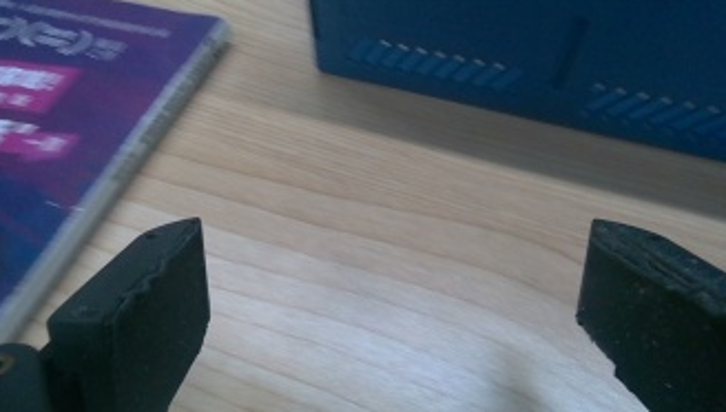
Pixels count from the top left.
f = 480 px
How much farther the surface at x=156, y=38 is than the surface at x=572, y=280 from the camera: 5 centimetres.
The direct distance between the surface at x=572, y=280 and the surface at x=120, y=56 works out to 18 centimetres.
The z-distance from the camera to the surface at x=43, y=313 is 13 centimetres.
The difference in camera distance, the surface at x=406, y=74 minus the surface at x=60, y=209, is 3 centimetres.
Measured from the camera, the surface at x=142, y=138 is 16 centimetres away.
From the viewpoint of this photo, the surface at x=120, y=56 is 18 centimetres away.
